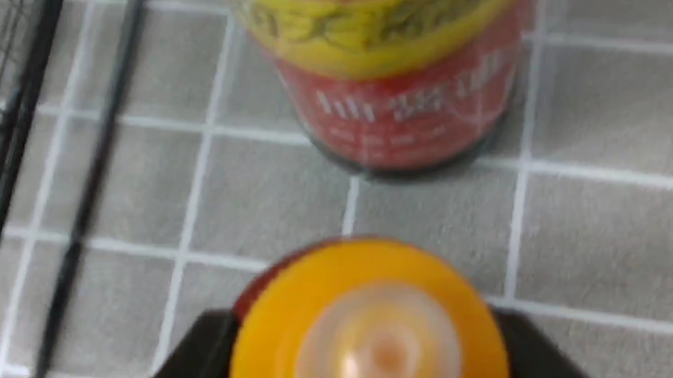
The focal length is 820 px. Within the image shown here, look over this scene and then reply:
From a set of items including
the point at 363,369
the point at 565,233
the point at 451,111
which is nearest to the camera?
the point at 363,369

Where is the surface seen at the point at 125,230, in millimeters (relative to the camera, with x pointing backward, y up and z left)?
(-259, -13, 66)

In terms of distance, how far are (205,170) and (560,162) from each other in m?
0.109

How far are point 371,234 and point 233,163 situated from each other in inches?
1.95

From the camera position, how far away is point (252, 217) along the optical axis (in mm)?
254

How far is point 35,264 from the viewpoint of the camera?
0.859 ft

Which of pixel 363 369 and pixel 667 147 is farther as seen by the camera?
pixel 667 147

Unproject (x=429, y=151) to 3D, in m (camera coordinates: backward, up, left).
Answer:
(-0.199, 0.009, -0.023)

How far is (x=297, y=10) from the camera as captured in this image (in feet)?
0.423

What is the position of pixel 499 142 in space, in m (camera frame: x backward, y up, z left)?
(-0.247, 0.014, -0.049)

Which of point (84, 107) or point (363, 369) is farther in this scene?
point (84, 107)

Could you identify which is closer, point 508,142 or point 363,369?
point 363,369

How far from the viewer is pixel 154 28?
0.274 m

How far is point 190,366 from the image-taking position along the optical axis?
9.7 centimetres

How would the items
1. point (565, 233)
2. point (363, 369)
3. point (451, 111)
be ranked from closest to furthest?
1. point (363, 369)
2. point (451, 111)
3. point (565, 233)

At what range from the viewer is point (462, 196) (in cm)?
24.6

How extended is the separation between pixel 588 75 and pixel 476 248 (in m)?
0.063

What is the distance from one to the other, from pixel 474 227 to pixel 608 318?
44mm

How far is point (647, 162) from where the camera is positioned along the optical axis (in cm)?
23.9

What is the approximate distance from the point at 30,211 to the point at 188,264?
0.057 meters

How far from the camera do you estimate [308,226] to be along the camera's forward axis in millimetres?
250

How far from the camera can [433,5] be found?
128 millimetres

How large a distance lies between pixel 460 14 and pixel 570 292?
12.4 cm
